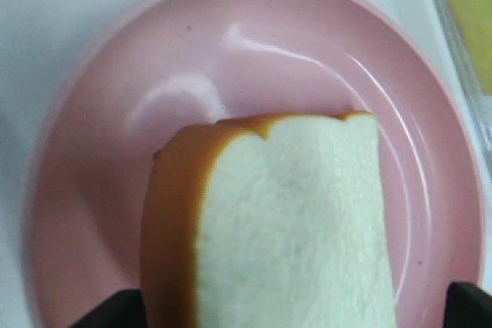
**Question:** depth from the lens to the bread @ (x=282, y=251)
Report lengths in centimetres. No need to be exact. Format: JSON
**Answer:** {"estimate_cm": 15}

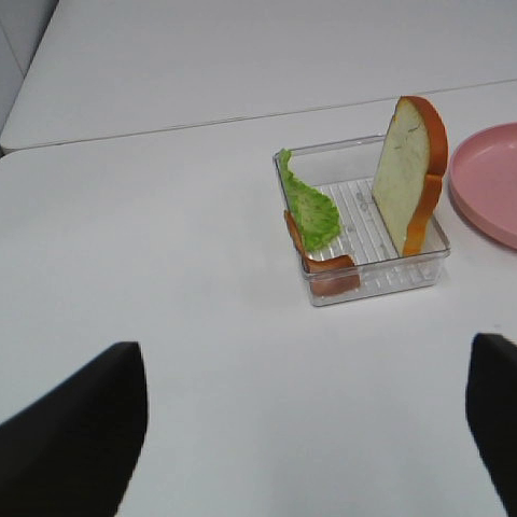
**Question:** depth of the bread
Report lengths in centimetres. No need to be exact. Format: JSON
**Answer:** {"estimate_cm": 50}

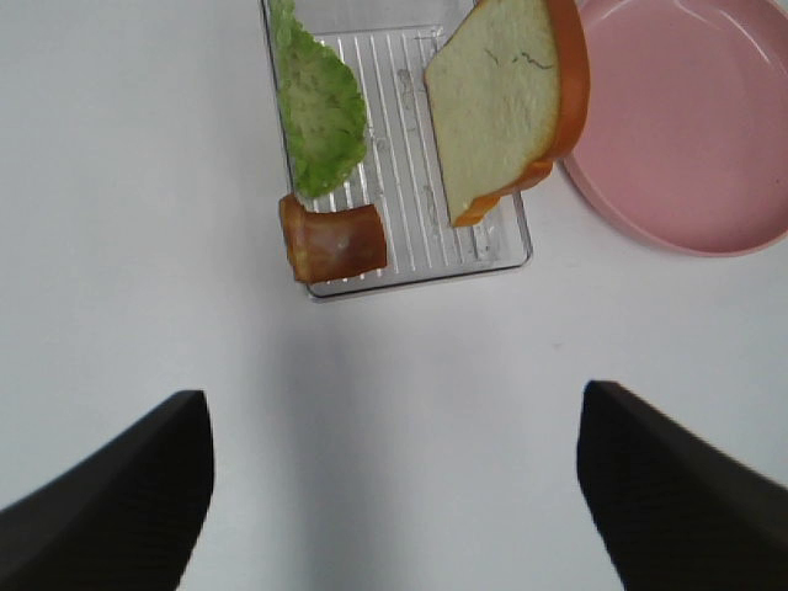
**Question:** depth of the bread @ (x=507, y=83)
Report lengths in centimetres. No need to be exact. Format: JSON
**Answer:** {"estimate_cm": 31}

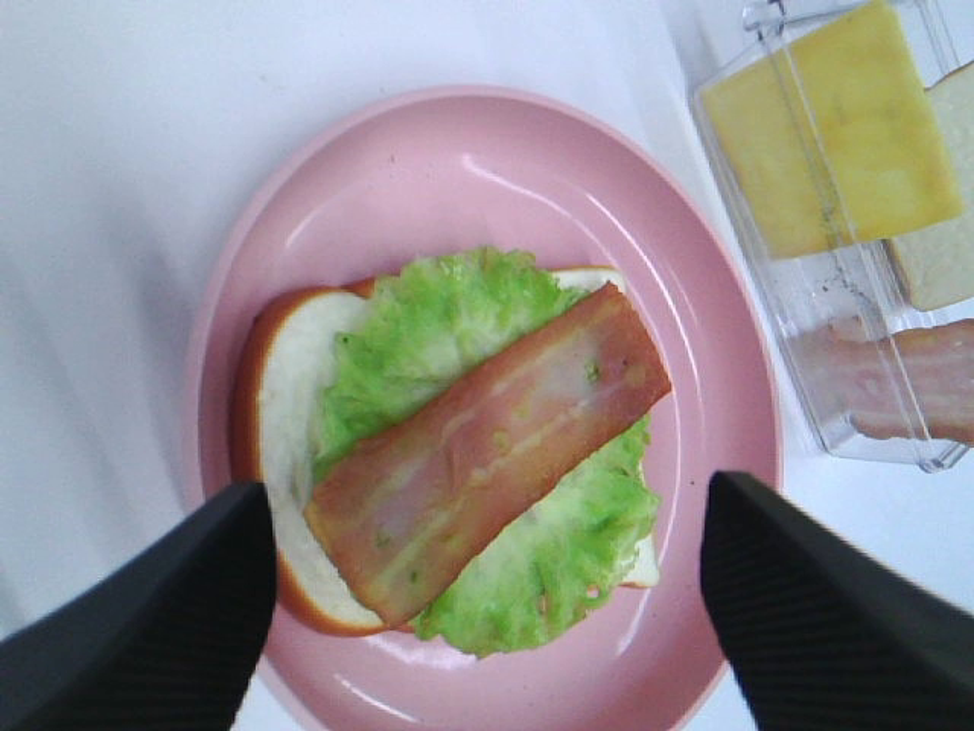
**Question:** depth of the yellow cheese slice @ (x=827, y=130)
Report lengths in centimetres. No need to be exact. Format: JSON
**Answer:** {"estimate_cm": 29}

